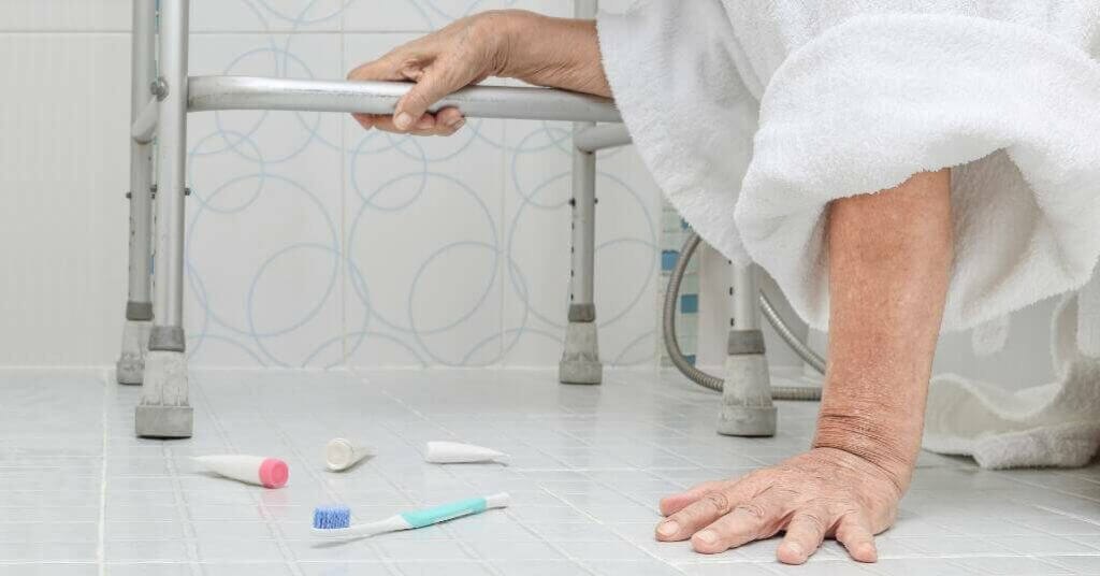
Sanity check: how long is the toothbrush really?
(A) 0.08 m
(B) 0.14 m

(B) 0.14 m

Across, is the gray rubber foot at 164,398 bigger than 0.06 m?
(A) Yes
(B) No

(B) No

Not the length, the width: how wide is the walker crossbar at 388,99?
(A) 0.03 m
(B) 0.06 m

(A) 0.03 m

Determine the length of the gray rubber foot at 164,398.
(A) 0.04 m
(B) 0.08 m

(B) 0.08 m

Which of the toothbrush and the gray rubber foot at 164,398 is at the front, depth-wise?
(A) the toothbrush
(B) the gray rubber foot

(A) the toothbrush

